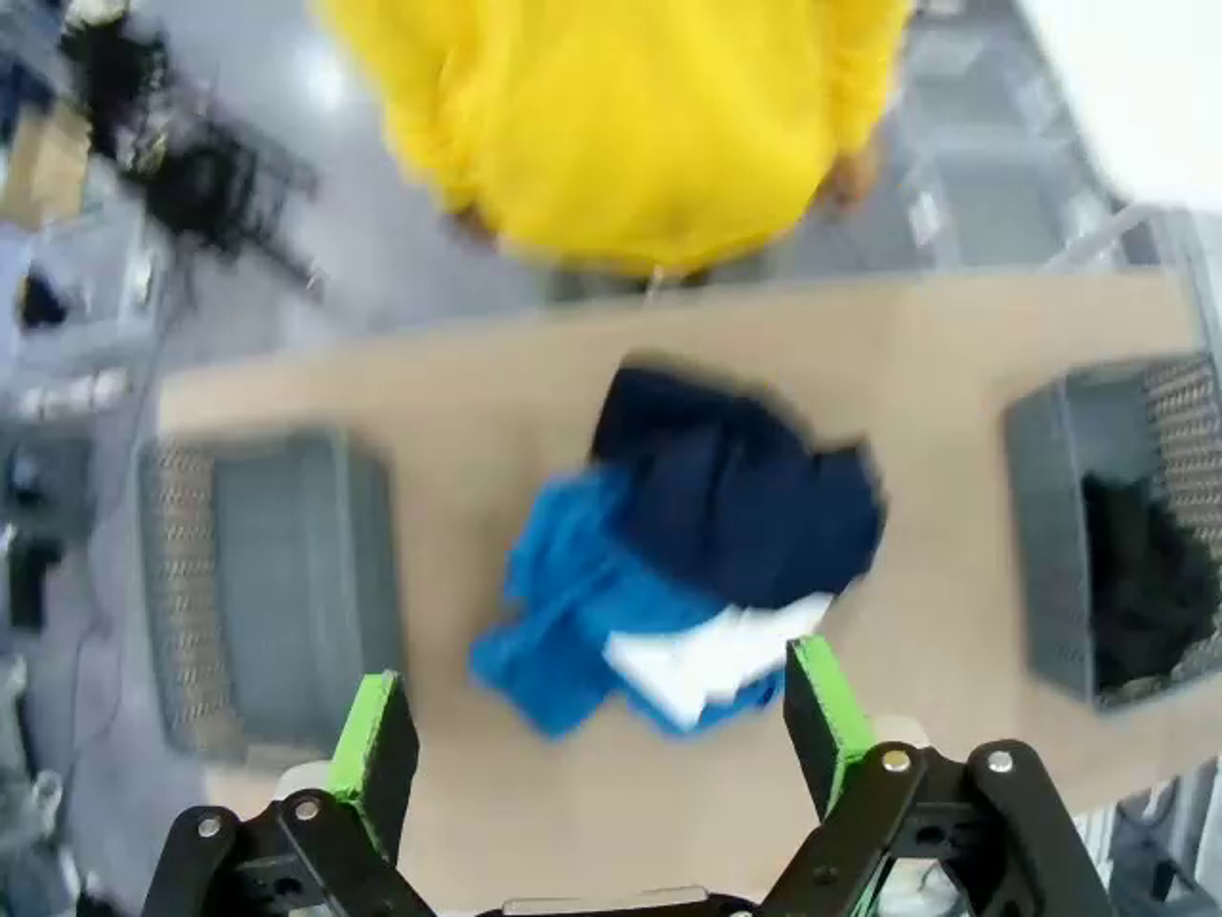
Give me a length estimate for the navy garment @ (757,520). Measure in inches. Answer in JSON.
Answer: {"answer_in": 9.5}
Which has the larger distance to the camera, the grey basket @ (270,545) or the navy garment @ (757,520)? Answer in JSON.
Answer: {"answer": "grey basket"}
